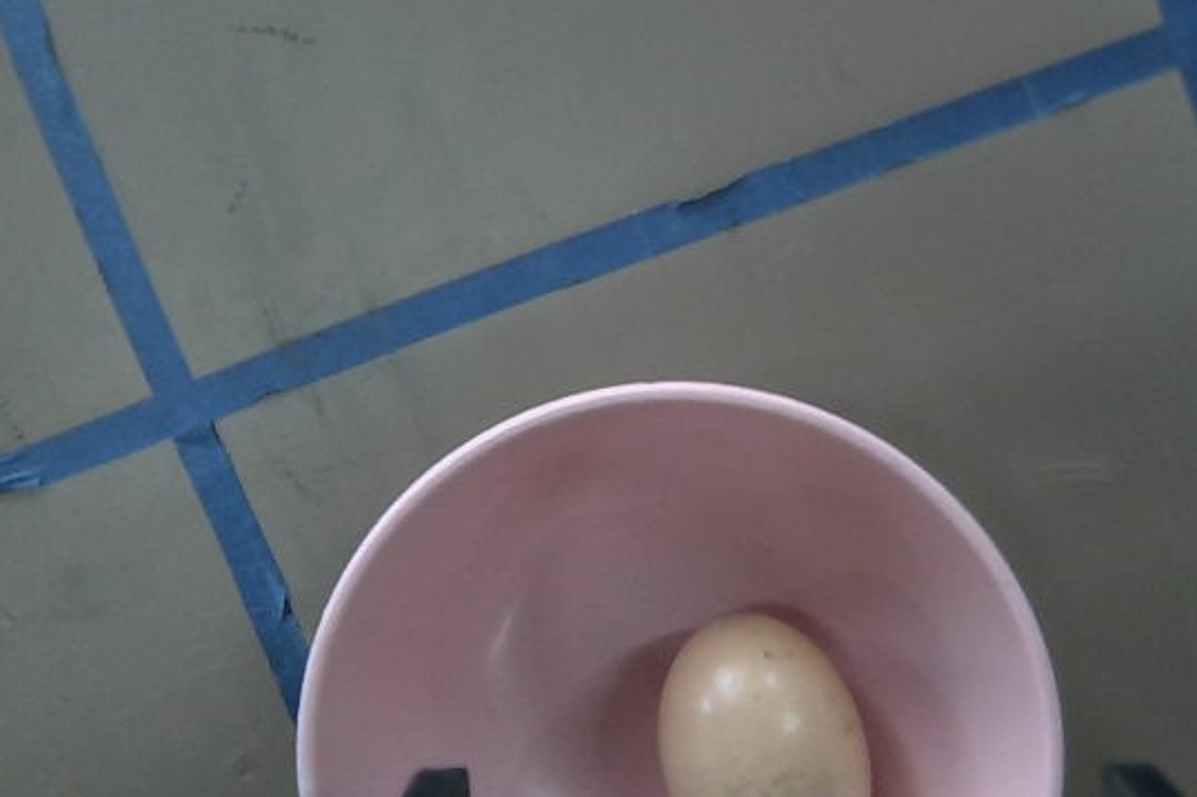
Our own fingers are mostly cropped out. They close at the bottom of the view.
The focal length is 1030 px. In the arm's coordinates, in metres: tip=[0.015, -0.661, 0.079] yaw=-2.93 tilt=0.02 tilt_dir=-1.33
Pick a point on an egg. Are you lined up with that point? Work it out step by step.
Egg: pixel (765, 755)
Where the gripper would land: (762, 698)
Error right in the picture ≈ 0.000 m
Error up in the picture ≈ -0.010 m
Picture right, in the arm's axes = (cos(yaw), sin(yaw)) = (cos(-2.93), sin(-2.93)) = (-0.978, -0.210)
Picture up, in the arm's axes = (-sin(yaw), cos(yaw)) = (0.210, -0.978)
Move = error right * picture right + error up * picture up = 0.000 * (-0.978, -0.210) + (-0.010) * (0.210, -0.978) = (-0.002, 0.010) m
Target = tip + move = (0.015, -0.661) + (-0.002, 0.010) = (0.013, -0.651) m
Length of the move = sqrt((-0.002)^2 + 0.010^2) = 0.010 m
Lined up (within 0.02 m)? 0.010 < 0.02, so yes
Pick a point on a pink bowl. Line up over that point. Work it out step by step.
Pink bowl: pixel (507, 618)
Where the gripper would land: (762, 698)
Error right in the picture ≈ -0.055 m
Error up in the picture ≈ 0.009 m
Picture right, in the arm's axes = (cos(yaw), sin(yaw)) = (cos(-2.93), sin(-2.93)) = (-0.978, -0.210)
Picture up, in the arm's axes = (-sin(yaw), cos(yaw)) = (0.210, -0.978)
Move = error right * picture right + error up * picture up = -0.055 * (-0.978, -0.210) + 0.009 * (0.210, -0.978) = (0.056, 0.003) m
Target = tip + move = (0.015, -0.661) + (0.056, 0.003) = (0.071, -0.658) m
Length of the move = sqrt(0.056^2 + 0.003^2) = 0.056 m
Lined up before the move (within 0.02 m)? 0.056 >= 0.02, so no
